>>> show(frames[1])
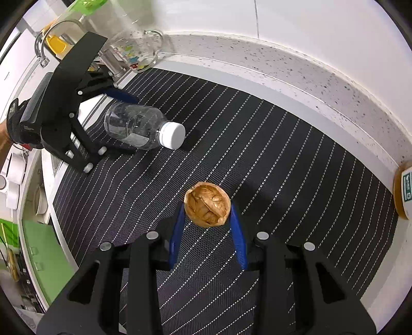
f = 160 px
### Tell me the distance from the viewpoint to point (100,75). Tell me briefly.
Approximately 17.4 cm.

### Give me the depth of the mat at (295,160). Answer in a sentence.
I'd estimate 16.9 cm.

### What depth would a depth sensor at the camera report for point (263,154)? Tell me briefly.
Depth: 18.2 cm.

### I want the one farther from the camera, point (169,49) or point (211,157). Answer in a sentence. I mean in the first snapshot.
That would be point (169,49).

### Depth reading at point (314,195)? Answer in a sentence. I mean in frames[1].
That's 15.1 cm.

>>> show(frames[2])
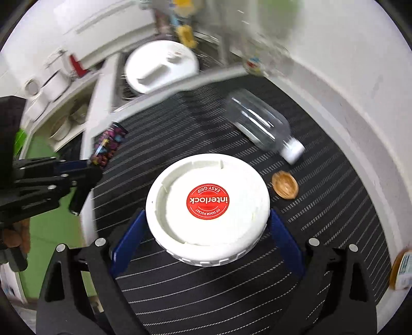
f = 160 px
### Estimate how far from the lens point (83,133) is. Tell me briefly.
Looks like 108.6 cm.

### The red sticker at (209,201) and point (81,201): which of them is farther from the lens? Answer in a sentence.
Point (81,201) is the more distant one.

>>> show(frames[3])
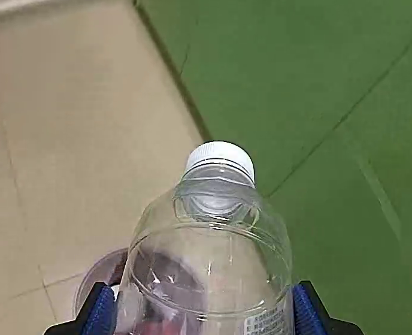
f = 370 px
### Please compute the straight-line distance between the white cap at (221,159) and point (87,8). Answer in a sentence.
My estimate is 108.5 cm.

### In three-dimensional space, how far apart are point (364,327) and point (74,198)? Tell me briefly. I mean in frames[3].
approx 63.3 cm

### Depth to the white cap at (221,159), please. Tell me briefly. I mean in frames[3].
15.4 cm from the camera.

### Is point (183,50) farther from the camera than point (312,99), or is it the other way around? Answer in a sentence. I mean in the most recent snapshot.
Point (183,50) lies farther out.

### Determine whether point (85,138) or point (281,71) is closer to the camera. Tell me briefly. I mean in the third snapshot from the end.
point (85,138)

